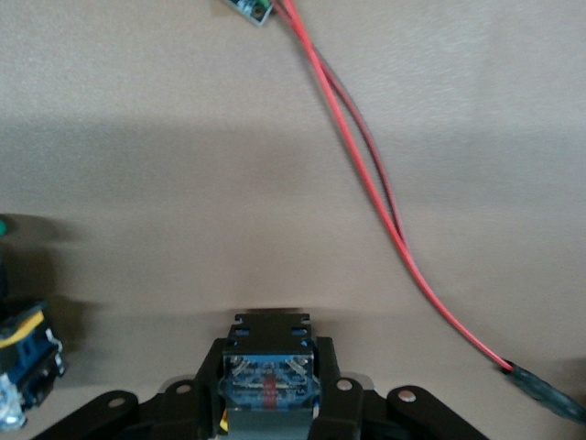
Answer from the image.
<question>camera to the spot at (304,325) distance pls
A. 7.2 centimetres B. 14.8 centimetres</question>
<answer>B</answer>
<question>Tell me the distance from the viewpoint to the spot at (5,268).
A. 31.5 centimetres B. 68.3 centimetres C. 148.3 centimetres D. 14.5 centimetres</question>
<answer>D</answer>
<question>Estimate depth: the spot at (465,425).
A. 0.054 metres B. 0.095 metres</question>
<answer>B</answer>
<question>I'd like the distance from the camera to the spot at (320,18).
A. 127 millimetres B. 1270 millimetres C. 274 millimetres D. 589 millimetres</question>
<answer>A</answer>
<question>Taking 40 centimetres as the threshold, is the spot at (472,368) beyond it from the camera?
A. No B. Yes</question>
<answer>A</answer>
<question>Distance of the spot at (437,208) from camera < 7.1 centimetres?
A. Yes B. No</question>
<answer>B</answer>
